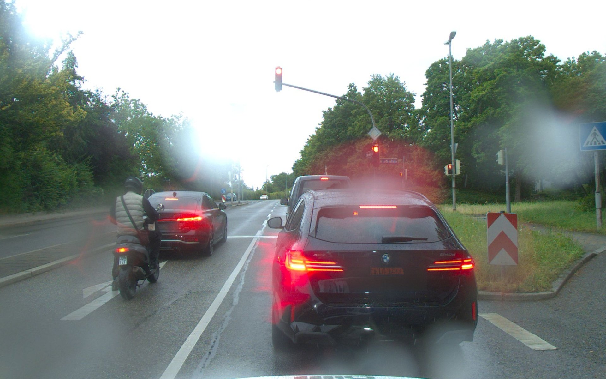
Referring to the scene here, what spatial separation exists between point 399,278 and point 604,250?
971 centimetres

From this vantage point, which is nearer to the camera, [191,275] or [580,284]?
[580,284]

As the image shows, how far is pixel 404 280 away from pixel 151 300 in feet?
14.5

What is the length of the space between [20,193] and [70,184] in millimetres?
6249

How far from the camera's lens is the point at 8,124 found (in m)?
26.5

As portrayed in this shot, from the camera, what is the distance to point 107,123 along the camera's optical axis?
4193 centimetres

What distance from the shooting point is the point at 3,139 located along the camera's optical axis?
25.5m

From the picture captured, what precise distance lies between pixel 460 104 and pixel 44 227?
121 ft

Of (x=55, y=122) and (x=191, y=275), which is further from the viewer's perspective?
(x=55, y=122)

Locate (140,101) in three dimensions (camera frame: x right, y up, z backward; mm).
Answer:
(-23536, 11359, -71591)

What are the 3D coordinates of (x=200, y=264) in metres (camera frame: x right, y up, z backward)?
(-2.22, -1.55, -10.57)

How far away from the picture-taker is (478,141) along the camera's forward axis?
5029 centimetres

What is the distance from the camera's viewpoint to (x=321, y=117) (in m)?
73.6

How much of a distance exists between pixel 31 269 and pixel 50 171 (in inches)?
932

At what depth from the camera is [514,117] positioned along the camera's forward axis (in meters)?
19.6

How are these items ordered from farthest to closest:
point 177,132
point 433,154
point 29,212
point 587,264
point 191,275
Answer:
point 177,132 > point 433,154 > point 29,212 > point 587,264 > point 191,275

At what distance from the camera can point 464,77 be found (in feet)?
161

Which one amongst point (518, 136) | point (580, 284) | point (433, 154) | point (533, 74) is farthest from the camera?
point (433, 154)

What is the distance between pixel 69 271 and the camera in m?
9.56

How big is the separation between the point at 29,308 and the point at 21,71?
894 inches

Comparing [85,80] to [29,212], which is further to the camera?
[85,80]

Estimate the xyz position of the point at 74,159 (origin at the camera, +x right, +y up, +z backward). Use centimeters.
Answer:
(-1686, 184, -3687)

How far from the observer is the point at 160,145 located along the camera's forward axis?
7478 centimetres
